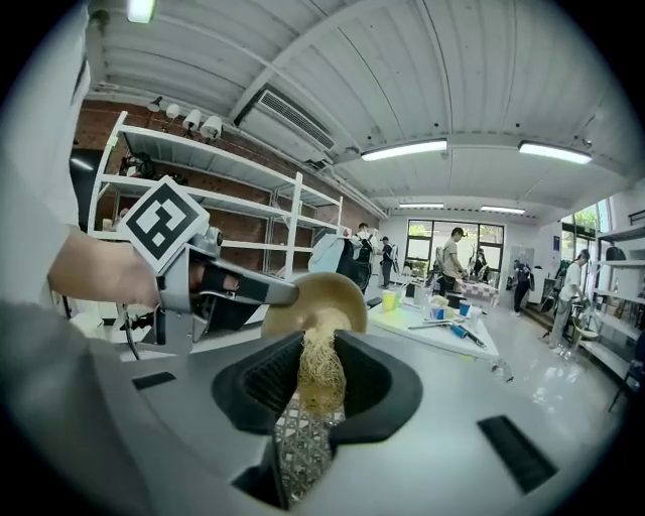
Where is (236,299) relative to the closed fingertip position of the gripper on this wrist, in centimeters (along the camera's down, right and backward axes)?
(-1.0, -7.4, -2.6)

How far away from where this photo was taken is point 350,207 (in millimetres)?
4074

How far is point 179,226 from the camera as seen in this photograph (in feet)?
0.31

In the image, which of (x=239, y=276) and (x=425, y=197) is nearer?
(x=239, y=276)

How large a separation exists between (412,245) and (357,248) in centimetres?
463.8

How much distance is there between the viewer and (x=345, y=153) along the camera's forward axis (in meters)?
2.56

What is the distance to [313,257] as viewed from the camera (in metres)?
1.20

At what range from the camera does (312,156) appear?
7.494 ft

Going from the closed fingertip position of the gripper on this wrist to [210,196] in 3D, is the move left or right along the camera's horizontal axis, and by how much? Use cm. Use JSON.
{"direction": "left", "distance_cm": 99.3}

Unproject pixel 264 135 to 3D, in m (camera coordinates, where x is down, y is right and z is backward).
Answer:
(-1.726, -0.799, -1.785)

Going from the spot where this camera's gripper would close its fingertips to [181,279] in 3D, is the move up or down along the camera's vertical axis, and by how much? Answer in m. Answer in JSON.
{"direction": "up", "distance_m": 0.033}

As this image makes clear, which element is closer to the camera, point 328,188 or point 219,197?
point 219,197

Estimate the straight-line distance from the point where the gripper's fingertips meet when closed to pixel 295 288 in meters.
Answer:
0.07

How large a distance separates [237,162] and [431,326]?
2.02m

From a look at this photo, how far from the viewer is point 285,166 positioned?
93.92 inches

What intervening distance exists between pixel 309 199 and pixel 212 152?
1.59 meters

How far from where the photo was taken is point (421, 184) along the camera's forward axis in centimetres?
312.7

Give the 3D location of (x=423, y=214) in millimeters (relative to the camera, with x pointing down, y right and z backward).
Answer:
(-1384, 3507, -4459)

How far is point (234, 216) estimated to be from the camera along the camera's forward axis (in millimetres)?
1901

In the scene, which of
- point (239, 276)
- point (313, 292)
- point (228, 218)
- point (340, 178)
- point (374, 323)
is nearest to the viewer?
point (239, 276)

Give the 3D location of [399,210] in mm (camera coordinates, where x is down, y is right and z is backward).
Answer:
(-1613, 2853, -4962)

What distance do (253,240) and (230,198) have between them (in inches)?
37.57

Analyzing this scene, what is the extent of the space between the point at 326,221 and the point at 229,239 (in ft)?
6.68

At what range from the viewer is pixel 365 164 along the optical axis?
284.6 cm

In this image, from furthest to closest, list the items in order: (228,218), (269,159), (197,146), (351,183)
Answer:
(351,183) > (269,159) > (228,218) > (197,146)

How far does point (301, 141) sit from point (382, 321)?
2.40 meters

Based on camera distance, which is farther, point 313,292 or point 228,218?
point 228,218
